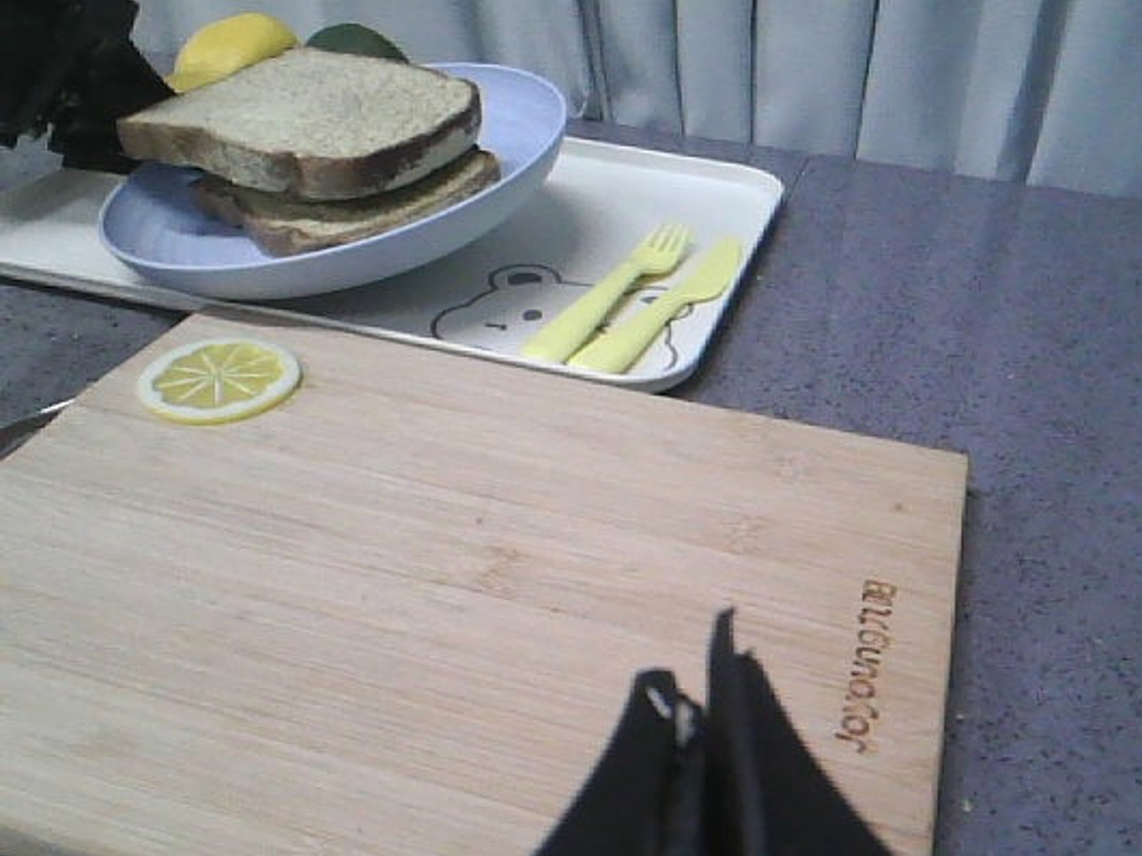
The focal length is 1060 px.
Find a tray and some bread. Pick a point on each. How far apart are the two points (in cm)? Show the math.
Tray: pixel (480, 300), depth: about 51.6 cm
Bread: pixel (312, 125), depth: about 48.8 cm
Offset across the image: about 10.3 cm
Depth offset = 51.6 - 48.8 = 2.8 cm
Straight-line distance = sqrt(offset across the image^2 + depth offset^2) = sqrt(10.3^2 + 2.8^2) = 10.7 cm
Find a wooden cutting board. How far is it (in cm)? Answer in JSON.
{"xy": [327, 642], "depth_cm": 30.9}
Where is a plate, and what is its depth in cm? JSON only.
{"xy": [151, 224], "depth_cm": 51.7}
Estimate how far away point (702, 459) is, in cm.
39.4
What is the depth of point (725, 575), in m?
0.342
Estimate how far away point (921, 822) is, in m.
0.270
